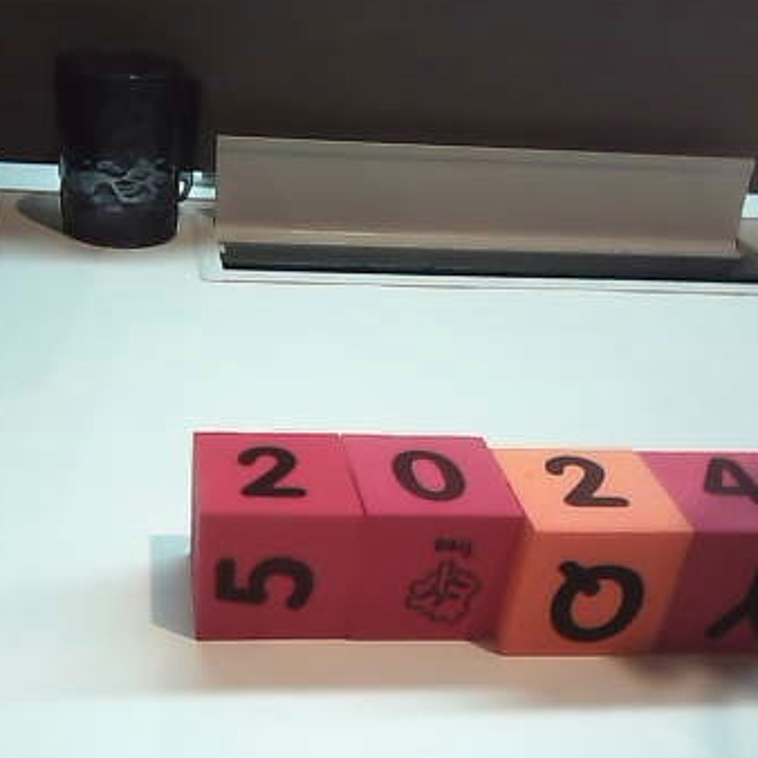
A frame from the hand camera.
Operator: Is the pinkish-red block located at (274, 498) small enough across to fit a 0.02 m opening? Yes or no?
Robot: no
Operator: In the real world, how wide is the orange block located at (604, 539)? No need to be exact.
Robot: 0.05 m
